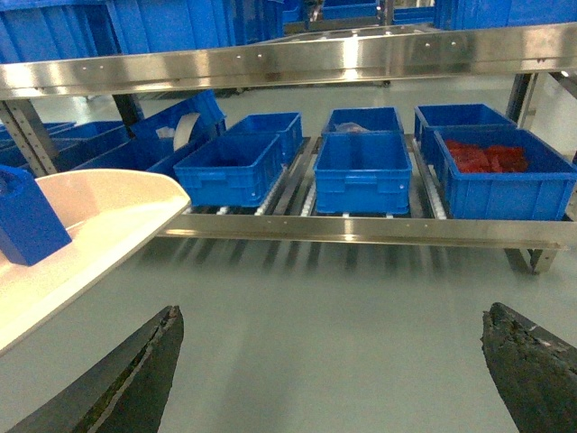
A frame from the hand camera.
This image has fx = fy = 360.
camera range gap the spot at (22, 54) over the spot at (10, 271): 0.73 m
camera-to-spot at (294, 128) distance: 1.82 m
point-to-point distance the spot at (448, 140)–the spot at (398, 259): 0.54 m
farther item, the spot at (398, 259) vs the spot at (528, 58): the spot at (398, 259)
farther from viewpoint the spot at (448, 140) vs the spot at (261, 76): the spot at (448, 140)
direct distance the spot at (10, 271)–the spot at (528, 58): 1.00 m
